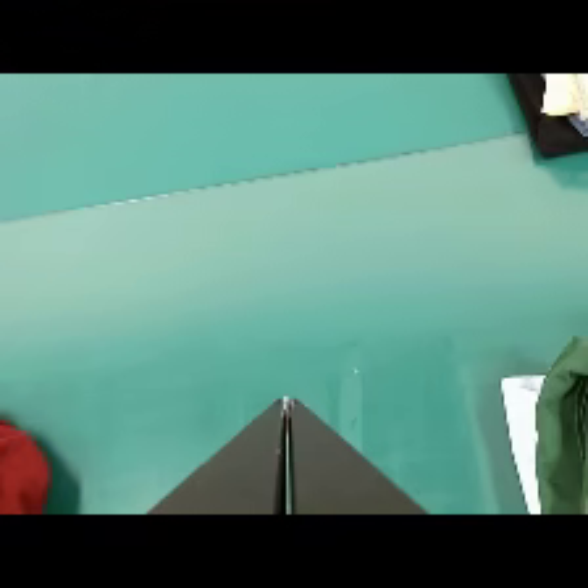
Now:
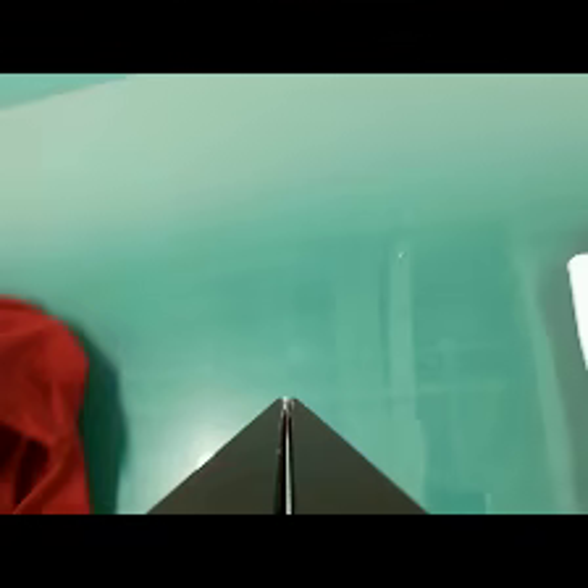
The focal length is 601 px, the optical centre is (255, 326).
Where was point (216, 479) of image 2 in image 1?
on the gripper
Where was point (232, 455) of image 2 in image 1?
on the gripper
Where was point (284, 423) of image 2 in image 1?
on the gripper
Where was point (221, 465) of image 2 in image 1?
on the gripper
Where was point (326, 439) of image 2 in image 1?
on the gripper
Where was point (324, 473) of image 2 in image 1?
on the gripper
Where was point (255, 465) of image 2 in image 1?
on the gripper
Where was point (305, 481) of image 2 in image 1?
on the gripper
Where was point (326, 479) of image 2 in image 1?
on the gripper
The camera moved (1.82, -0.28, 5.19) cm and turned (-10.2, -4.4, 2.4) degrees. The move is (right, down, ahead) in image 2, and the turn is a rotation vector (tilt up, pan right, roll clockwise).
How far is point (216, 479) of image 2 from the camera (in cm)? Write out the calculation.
Same point in image 1: it moves with the camera, so can't triangulate
Estimated depth ~ 11.5 cm
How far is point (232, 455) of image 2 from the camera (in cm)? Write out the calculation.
Same point in image 1: it moves with the camera, so can't triangulate
Estimated depth ~ 12.7 cm
